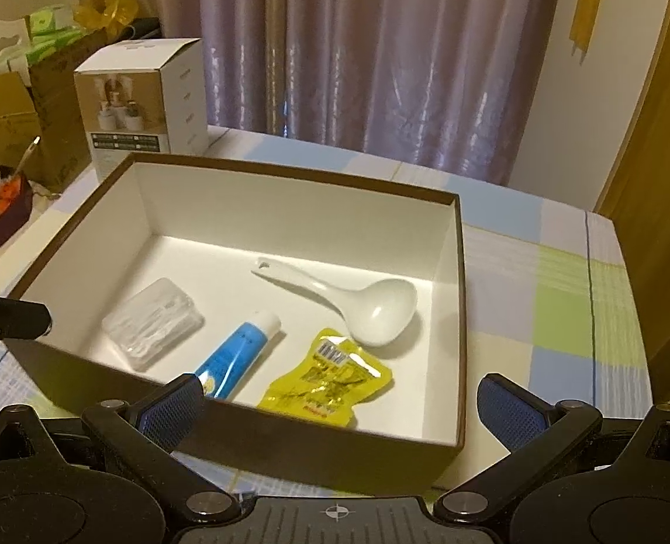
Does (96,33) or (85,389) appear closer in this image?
(85,389)

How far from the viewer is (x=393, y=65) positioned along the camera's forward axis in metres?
1.372

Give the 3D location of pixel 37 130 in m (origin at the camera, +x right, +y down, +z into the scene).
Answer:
(-0.817, -0.389, 0.953)

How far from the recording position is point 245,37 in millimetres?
1340

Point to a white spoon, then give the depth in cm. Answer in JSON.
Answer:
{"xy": [367, 307], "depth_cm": 42.5}

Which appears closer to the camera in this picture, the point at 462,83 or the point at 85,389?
the point at 85,389

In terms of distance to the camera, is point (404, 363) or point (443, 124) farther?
point (443, 124)

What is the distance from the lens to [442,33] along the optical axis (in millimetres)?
1226

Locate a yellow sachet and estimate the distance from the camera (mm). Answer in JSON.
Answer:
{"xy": [329, 385], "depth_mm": 356}

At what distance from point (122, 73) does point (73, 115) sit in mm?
875

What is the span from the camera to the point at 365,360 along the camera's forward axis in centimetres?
38.3

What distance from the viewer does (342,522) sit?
2.11 inches

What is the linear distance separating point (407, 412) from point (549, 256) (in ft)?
0.988

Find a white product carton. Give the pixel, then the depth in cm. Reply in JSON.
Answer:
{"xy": [145, 108], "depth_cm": 47.4}

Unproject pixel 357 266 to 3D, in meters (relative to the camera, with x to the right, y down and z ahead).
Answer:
(0.024, -0.006, 0.476)

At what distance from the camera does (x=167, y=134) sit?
1.643ft

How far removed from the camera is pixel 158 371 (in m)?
0.374

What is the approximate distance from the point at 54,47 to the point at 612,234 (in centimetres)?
139.3

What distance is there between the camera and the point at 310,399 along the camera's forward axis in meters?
0.345

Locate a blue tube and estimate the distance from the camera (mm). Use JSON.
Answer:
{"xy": [238, 350], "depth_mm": 370}

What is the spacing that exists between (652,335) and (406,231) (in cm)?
65.8
